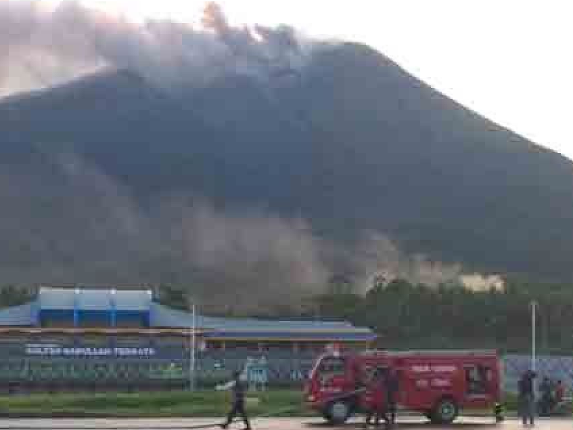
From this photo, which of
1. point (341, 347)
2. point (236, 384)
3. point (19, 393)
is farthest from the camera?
point (341, 347)

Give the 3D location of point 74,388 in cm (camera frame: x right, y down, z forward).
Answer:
(-1150, 938, 6379)

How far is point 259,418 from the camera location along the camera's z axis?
38163mm

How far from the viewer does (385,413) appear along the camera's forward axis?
33.6m

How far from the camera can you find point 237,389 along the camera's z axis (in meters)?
32.6

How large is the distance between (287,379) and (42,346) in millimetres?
14758

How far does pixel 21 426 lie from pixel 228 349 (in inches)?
1670

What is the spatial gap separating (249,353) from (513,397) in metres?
23.1

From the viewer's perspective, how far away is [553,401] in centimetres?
4204

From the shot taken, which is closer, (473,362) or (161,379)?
(473,362)

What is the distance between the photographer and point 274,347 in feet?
255

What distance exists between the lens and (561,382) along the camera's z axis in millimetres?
43081

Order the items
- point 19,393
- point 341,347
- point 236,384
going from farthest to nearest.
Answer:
1. point 341,347
2. point 19,393
3. point 236,384

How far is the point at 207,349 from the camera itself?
7667cm

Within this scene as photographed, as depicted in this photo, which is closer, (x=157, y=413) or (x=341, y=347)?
(x=157, y=413)

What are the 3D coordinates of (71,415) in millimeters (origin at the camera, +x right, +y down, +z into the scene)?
(-7233, 6739, 39641)

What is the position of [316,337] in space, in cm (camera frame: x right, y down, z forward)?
(197, 809, 7716)

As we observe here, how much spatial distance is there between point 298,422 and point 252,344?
42.7 m

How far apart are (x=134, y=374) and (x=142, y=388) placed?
2.08 meters

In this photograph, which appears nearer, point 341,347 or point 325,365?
point 325,365

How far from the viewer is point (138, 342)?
77.1 meters

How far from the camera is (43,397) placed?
4626cm

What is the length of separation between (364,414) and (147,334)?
4476 cm
